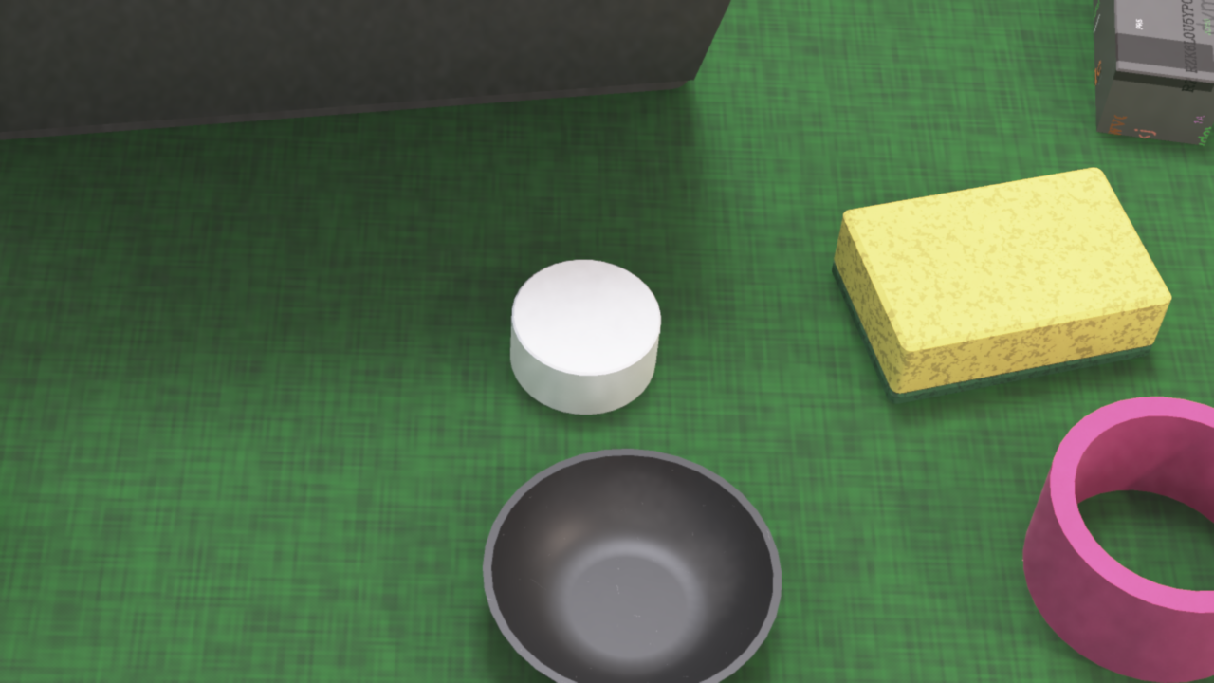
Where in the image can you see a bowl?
(632,571)

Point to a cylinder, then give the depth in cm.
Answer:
(584, 337), 86.6 cm

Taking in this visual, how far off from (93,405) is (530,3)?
22.8 centimetres

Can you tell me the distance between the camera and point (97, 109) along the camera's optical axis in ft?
3.044

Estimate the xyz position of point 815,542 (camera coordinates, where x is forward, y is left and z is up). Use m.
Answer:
(0.846, -0.078, -0.075)

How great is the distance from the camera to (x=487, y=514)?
2.771 feet

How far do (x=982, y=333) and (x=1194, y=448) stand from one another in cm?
9.0

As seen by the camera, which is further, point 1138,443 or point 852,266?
point 852,266

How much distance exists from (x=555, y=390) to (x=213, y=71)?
0.190 meters

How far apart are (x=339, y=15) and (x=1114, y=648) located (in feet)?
1.219

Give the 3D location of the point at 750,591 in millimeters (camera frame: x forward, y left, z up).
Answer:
(811, -52, -90)

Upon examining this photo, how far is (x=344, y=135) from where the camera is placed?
3.151 ft

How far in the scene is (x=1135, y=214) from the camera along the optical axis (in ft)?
3.149

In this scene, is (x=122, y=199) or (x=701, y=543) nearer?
(x=701, y=543)

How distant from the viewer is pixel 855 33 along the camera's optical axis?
3.342ft

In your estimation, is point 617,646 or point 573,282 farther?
point 573,282

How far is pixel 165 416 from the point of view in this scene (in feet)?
2.832

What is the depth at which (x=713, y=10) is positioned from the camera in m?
0.905

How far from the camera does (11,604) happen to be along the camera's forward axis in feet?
2.651
